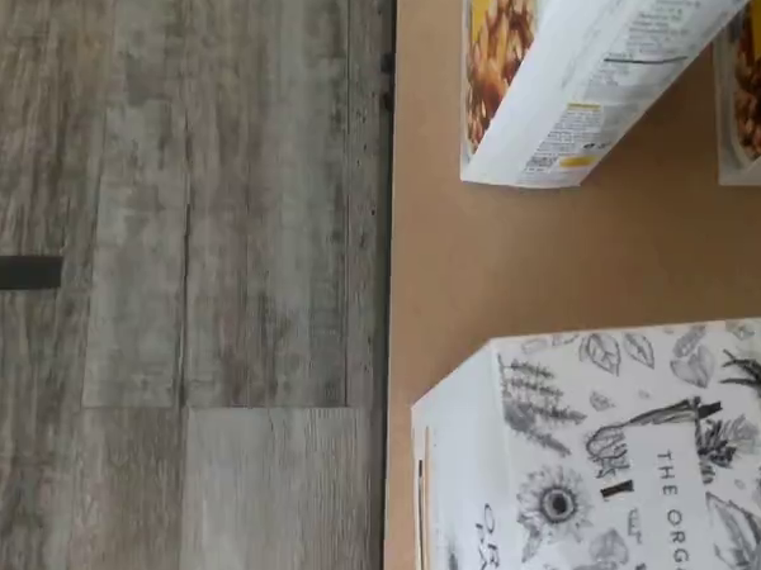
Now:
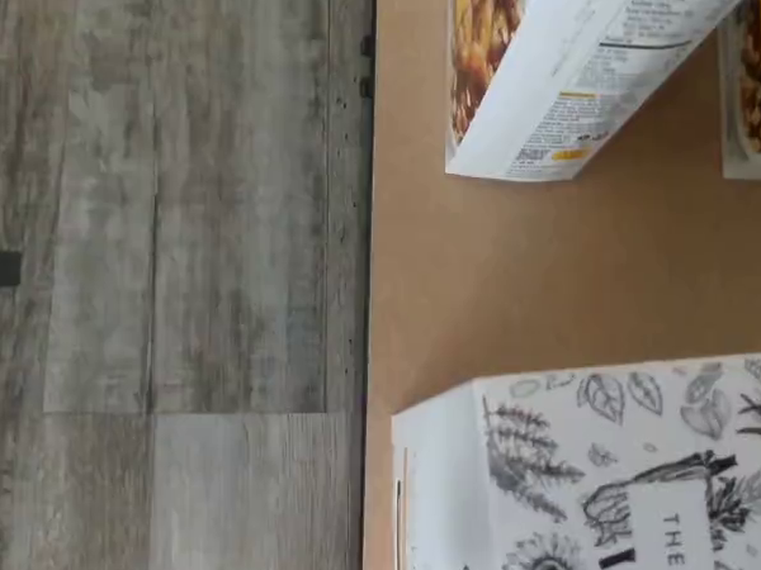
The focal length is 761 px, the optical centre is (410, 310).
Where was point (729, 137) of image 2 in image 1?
[725, 146]
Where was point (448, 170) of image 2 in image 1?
[463, 177]
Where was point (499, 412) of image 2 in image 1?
[512, 366]
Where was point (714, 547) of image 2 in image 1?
[704, 480]
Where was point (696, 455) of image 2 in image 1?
[685, 401]
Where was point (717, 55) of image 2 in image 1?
[713, 70]
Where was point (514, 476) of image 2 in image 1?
[525, 420]
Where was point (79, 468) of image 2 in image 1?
[115, 458]
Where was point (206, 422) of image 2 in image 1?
[234, 415]
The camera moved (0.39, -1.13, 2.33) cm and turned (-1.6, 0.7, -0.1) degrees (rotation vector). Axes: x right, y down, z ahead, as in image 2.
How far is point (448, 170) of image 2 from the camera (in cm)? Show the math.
Same point in image 1: (463, 177)
Lens distortion: small
Corrected for the turn = (463, 177) rotated by (1.6, -0.7, 0.1) degrees = (454, 155)
Disparity in y = 155 - 170 = -15 px
Pixels from centre = 155 - 310 = -155 px
Depth = (focal length × move down - pixels from centre × move ahead) / disparity = (761 × (-1.13) - (-155) × 2.33) / (-15) = (-859.93 - (-361.15)) / (-15) = -498.78 / (-15) = 33.3 cm
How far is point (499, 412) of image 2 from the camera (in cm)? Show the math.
Same point in image 1: (512, 366)
Lens distortion: small
Corrected for the turn = (512, 366) rotated by (1.6, -0.7, 0.1) degrees = (502, 345)
Disparity in y = 345 - 412 = -67 px
Pixels from centre = 345 - 310 = 35 px
Depth = (focal length × move down - pixels from centre × move ahead) / disparity = (761 × (-1.13) - 35 × 2.33) / (-67) = (-859.93 - 81.55) / (-67) = -941.48 / (-67) = 14.1 cm
